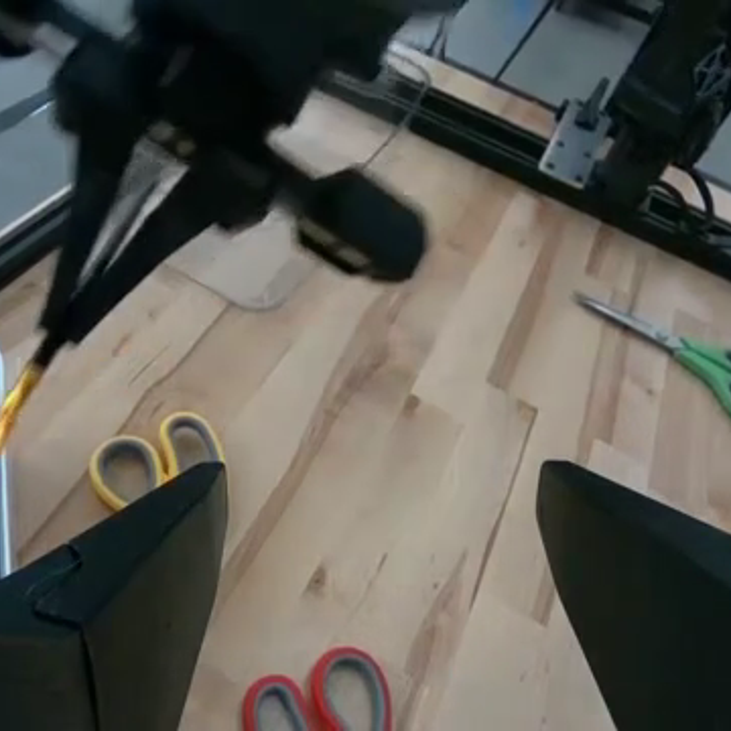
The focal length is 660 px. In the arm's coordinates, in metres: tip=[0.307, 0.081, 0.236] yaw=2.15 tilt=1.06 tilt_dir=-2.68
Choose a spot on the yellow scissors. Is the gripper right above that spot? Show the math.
Yellow scissors: pixel (157, 457)
Going straight down, the gripper lands: below the image
Offset right in the image ≈ -0.060 m
Offset up in the image ≈ 0.149 m
Image right, in the arm's axes = (cos(yaw), sin(yaw)) = (cos(2.15), sin(2.15)) = (-0.547, 0.837)
Image up, in the arm's axes = (-sin(yaw), cos(yaw)) = (-0.837, -0.547)
Move = offset right × image right + offset up × image up = -0.060 × (-0.547, 0.837) + 0.149 × (-0.837, -0.547) = (-0.092, -0.132) m
Goal = tip + move = (0.307, 0.081) + (-0.092, -0.132) = (0.215, -0.051) m
Distance to move = √((-0.092)² + (-0.132)²) = 0.161 m
Lined up (within 0.02 m)? 0.161 ≥ 0.02, so no
